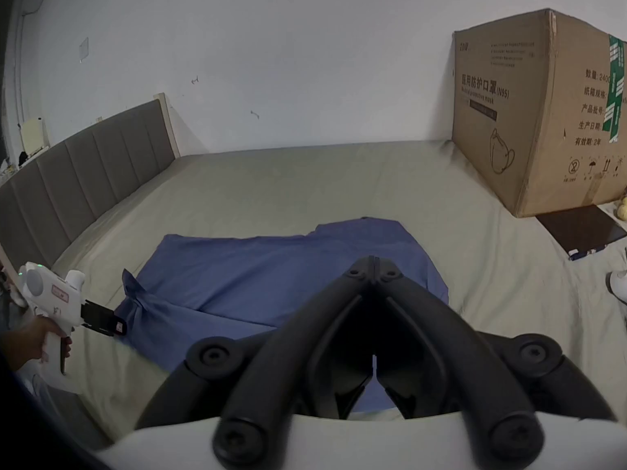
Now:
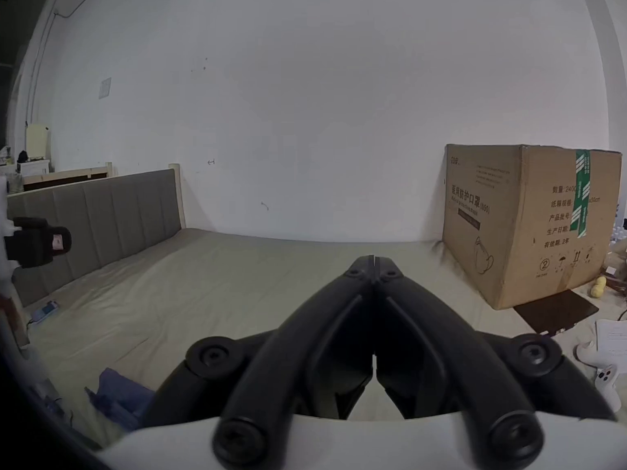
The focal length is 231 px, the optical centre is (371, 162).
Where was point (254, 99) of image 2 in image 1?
[232, 3]
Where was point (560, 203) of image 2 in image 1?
[593, 92]
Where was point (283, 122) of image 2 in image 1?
[265, 20]
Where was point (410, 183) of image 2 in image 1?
[414, 74]
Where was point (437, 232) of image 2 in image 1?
[446, 129]
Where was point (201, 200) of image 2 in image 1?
[190, 123]
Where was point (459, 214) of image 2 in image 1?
[471, 106]
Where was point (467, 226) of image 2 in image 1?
[481, 119]
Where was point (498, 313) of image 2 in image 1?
[519, 222]
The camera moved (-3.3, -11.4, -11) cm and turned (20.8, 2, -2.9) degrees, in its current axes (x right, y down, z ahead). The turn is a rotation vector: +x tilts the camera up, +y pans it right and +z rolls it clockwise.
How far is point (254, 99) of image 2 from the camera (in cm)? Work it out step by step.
Match in image 1: (232, 3)
Lens distortion: too large to triangulate
Depth by eye ≈ 107.5 cm
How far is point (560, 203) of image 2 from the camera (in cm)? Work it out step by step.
Match in image 1: (593, 92)
Lens distortion: too large to triangulate
Depth by eye ≈ 51.7 cm
